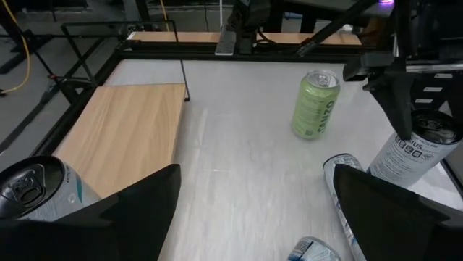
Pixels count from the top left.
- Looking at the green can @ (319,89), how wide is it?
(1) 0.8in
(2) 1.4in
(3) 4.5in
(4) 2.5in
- 4
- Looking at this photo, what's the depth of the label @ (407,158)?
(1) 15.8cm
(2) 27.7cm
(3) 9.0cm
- 2
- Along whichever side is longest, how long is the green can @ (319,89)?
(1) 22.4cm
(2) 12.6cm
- 2
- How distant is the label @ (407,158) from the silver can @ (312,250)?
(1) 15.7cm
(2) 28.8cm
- 1
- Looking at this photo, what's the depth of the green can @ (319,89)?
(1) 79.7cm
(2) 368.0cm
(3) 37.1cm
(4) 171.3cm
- 3
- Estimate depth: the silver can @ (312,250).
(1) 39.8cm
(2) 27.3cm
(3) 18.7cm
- 2
